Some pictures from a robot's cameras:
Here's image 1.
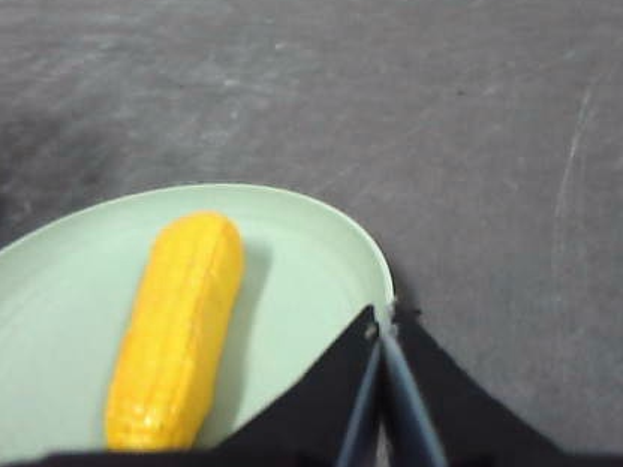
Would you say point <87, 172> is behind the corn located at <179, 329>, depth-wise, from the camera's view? Yes
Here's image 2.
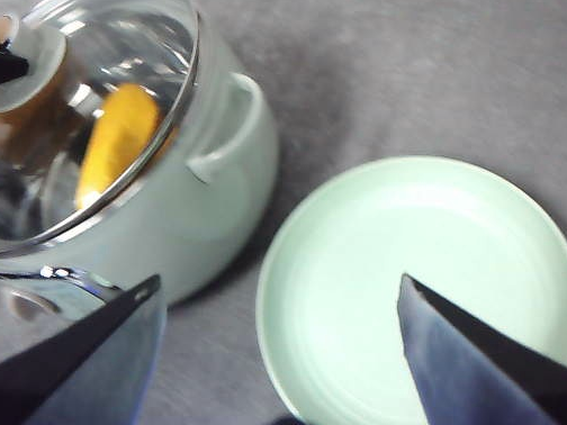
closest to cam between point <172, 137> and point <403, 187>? point <172, 137>
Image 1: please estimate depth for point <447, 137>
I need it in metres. 0.45
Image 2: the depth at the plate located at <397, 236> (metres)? 0.36
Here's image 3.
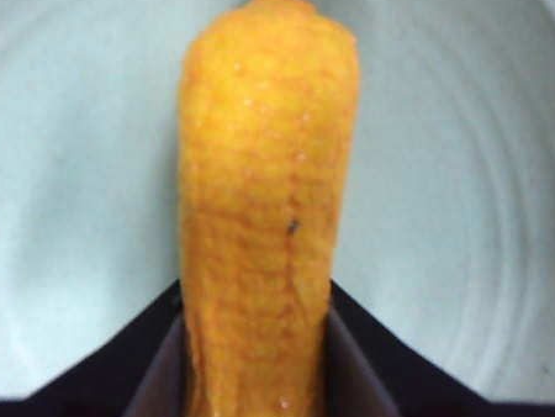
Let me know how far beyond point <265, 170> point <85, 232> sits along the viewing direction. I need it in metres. 0.04
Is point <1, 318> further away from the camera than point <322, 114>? Yes
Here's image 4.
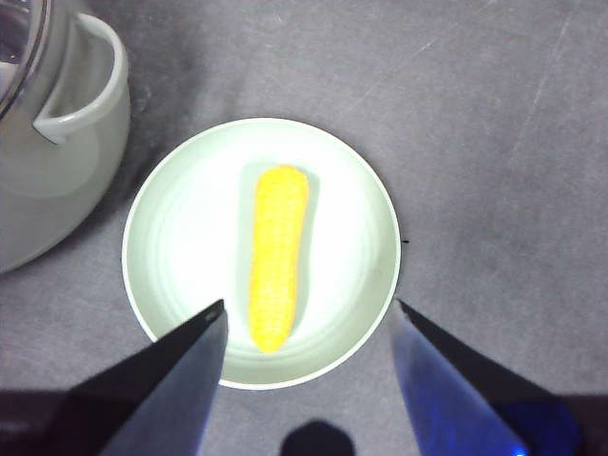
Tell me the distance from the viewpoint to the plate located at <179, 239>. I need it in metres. 0.34
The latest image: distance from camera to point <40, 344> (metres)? 0.32
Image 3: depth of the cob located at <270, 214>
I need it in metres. 0.10
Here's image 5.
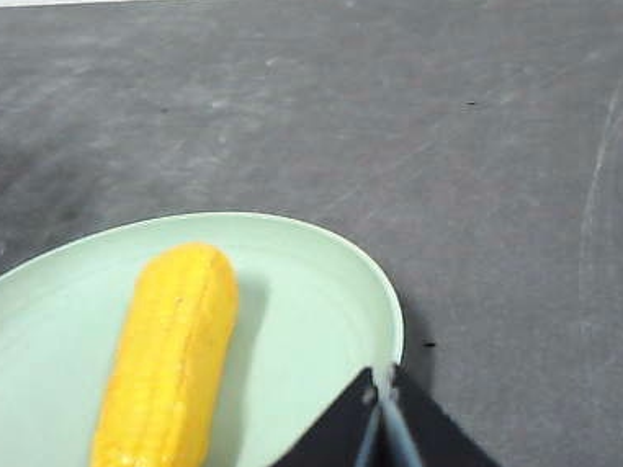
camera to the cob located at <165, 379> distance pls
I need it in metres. 0.26
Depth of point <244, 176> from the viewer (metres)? 0.46
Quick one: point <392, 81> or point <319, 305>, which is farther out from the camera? point <392, 81>
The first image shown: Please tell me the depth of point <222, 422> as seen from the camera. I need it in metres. 0.28
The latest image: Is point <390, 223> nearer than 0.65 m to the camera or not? Yes
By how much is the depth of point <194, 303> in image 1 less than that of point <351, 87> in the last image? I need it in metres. 0.27
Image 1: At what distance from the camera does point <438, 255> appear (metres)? 0.35
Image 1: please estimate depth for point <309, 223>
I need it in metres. 0.35
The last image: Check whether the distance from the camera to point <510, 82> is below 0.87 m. Yes
